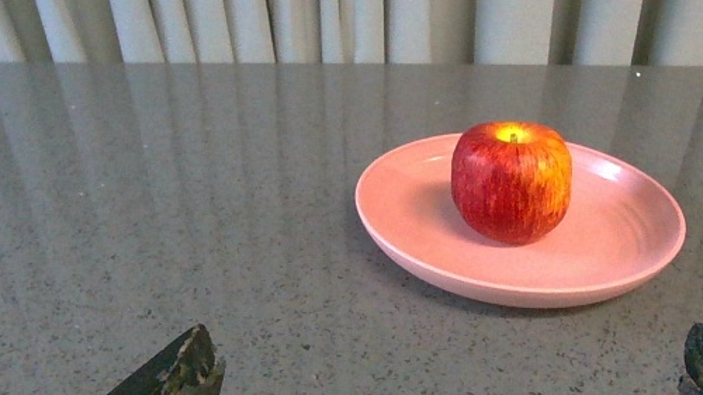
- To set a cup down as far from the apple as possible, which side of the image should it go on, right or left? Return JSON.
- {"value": "left"}
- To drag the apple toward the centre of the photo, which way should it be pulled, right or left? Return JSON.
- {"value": "left"}
